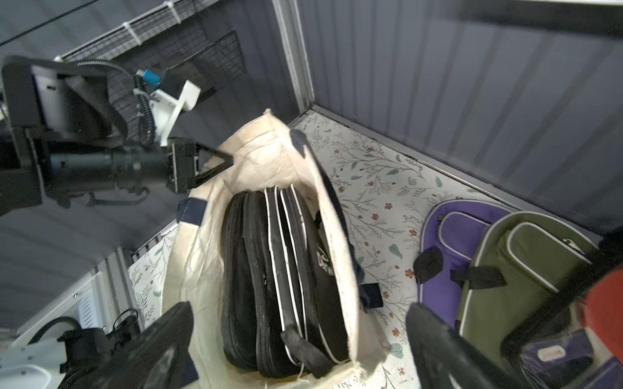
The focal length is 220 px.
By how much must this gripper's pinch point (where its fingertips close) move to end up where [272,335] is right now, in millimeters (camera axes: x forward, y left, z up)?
(182, 39, -120)

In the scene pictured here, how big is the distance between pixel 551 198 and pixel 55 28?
948 millimetres

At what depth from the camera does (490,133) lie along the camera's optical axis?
16.87 inches

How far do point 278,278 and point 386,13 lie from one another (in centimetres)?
50.8

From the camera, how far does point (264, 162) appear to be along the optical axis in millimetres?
402

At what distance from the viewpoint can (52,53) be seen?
1.271 ft

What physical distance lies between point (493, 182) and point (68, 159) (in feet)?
2.340

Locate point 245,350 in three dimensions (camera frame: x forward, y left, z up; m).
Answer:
(0.268, 0.070, -0.183)

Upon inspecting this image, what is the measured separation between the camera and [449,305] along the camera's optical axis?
36.5cm

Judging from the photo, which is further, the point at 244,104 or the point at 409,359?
the point at 244,104

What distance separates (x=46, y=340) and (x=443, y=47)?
792mm

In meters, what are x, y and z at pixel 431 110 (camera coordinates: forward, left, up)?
(0.494, -0.291, 0.171)

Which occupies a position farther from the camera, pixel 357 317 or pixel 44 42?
pixel 44 42

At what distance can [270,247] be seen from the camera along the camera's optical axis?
13.04 inches

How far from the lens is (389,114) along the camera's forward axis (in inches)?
23.33

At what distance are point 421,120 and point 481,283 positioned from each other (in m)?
0.349

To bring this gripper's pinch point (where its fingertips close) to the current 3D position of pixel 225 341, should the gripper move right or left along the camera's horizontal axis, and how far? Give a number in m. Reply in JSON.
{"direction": "left", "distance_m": 0.096}

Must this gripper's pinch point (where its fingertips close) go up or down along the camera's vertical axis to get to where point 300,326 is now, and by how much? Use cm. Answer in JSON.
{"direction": "down", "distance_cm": 10.3}

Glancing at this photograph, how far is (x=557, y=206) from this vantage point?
0.417 m

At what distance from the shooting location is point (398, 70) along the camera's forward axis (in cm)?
49.3

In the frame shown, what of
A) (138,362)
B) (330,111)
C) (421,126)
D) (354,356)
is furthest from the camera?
(330,111)

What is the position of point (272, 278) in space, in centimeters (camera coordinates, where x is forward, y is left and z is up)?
(31.7, 4.4, -11.8)

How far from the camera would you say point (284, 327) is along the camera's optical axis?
270 millimetres

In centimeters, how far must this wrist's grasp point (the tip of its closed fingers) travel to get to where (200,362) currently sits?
22.7

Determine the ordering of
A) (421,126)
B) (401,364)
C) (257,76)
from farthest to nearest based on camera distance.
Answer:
(257,76) → (421,126) → (401,364)

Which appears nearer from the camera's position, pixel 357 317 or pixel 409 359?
pixel 357 317

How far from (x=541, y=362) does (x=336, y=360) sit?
272 millimetres
